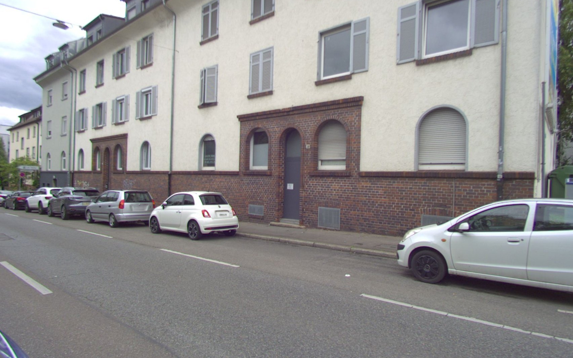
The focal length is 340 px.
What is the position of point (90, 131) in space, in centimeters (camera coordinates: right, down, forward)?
(-1520, -361, 2545)

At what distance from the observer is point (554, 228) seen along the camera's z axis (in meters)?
4.74

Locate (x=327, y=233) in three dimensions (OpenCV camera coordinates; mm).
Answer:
(1308, 1735, 10903)

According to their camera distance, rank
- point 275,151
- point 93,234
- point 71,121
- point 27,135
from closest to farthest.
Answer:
1. point 93,234
2. point 275,151
3. point 71,121
4. point 27,135

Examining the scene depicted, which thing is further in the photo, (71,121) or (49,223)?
(71,121)

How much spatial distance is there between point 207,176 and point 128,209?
393cm

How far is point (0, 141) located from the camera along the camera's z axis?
67435 mm

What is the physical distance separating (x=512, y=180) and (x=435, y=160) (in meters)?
1.89

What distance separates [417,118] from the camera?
983 centimetres

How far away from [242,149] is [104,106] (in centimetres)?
1528

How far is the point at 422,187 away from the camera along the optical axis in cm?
964

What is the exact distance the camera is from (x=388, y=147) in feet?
34.0

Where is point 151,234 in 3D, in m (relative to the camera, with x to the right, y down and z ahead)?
(-4.73, 1.90, 11.60)

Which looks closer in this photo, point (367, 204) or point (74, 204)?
point (367, 204)

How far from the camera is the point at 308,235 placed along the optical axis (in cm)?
1075

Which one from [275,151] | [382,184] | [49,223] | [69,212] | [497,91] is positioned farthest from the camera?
[69,212]

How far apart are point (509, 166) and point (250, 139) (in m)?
9.25

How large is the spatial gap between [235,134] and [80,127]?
765 inches

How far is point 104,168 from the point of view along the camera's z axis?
2363cm

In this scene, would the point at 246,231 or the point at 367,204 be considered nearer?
the point at 367,204

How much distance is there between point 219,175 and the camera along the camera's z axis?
15.3m

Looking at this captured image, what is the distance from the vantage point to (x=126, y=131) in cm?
2151

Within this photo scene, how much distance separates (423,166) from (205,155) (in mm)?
10634
